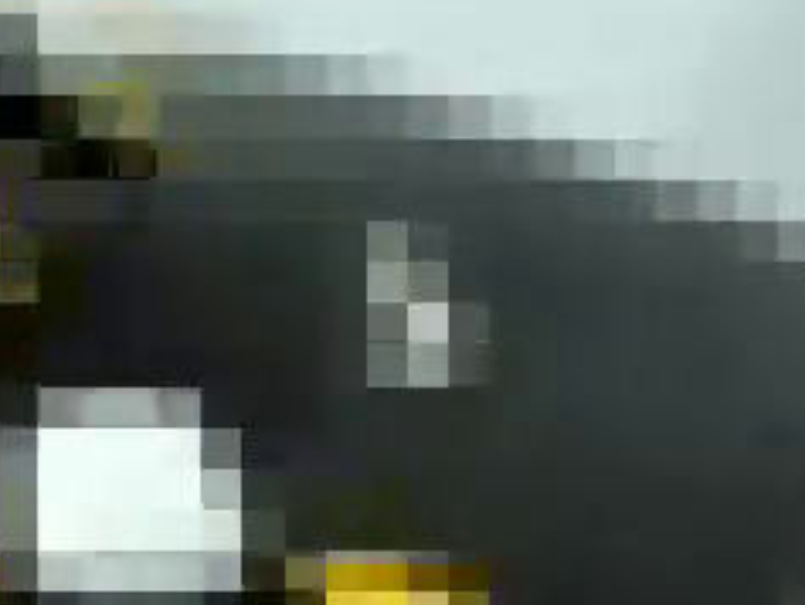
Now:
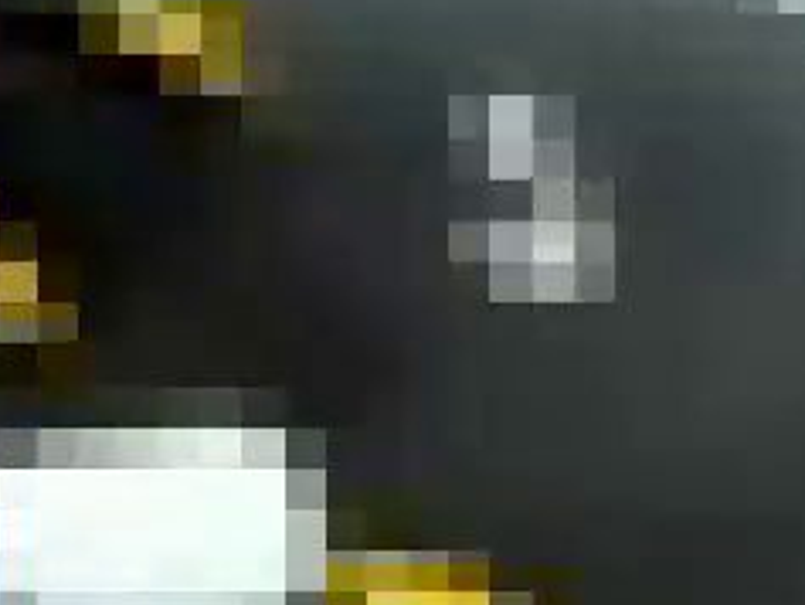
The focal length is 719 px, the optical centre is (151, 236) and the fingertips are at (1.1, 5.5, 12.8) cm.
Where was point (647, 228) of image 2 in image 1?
[527, 332]
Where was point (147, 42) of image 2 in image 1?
[105, 125]
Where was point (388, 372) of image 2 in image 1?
[308, 429]
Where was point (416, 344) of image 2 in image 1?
[324, 409]
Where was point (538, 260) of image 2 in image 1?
[424, 353]
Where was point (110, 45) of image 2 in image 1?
[69, 129]
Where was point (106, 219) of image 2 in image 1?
[69, 285]
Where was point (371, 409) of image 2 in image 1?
[297, 457]
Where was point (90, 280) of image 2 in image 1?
[53, 334]
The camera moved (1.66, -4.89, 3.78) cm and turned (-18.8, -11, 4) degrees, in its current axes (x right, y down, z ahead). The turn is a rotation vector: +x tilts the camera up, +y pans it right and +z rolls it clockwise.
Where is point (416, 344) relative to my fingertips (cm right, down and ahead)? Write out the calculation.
Same point in image 1: (324, 409)
Lens distortion: noticeable, but triangulation still works here
Without the rotation = (324, 409) rotated by (18.8, 11, -4) degrees = (478, 155)
Parallax in y = 155 - 344 = -189 px
Pixels from centre = 155 - 236 = -81 px
Depth = (focal length * move down - pixels from centre * move ahead) / parallax = (719 * (-4.89) - (-81) * 3.78) / (-189) = (-3515.91 - (-306.18)) / (-189) = -3209.73 / (-189) = 17.0 cm
Right of the camera ≈ 6.6 cm
Down from the camera ≈ 2.7 cm
Offset = (right, down, depth) - fingertips = (6.6, 2.7, 17.0) - (1.1, 5.5, 12.8) = (5.5, -2.8, 4.2) cm
Would closing now pinch that exact spot? no
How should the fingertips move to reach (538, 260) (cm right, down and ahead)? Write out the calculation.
Same point in image 1: (424, 353)
Lens distortion: noticeable, but triangulation still works here
Without the rotation = (424, 353) rotated by (18.8, 11, -4) degrees = (599, 87)
Parallax in y = 87 - 260 = -173 px
Pixels from centre = 87 - 236 = -149 px
Depth = (focal length * move down - pixels from centre * move ahead) / parallax = (719 * (-4.89) - (-149) * 3.78) / (-173) = (-3515.91 - (-563.22)) / (-173) = -2952.69 / (-173) = 17.1 cm
Right of the camera ≈ 10.2 cm
Down from the camera ≈ 0.6 cm
Offset = (right, down, depth) - fingertips = (10.2, 0.6, 17.1) - (1.1, 5.5, 12.8) = (9.1, -4.9, 4.3) cm
Would closing now pinch that exact spot? no
